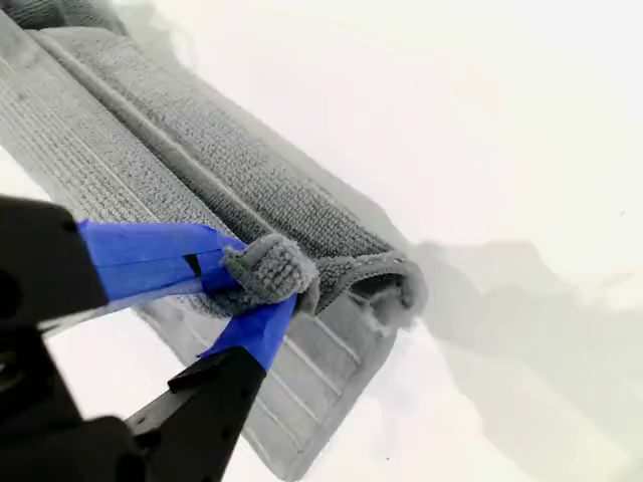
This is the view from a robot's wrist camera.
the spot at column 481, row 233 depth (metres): 0.172
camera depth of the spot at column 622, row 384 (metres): 0.159
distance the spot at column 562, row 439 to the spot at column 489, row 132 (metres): 0.120
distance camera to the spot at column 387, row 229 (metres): 0.192
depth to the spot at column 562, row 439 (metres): 0.174
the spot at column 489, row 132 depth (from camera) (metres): 0.163
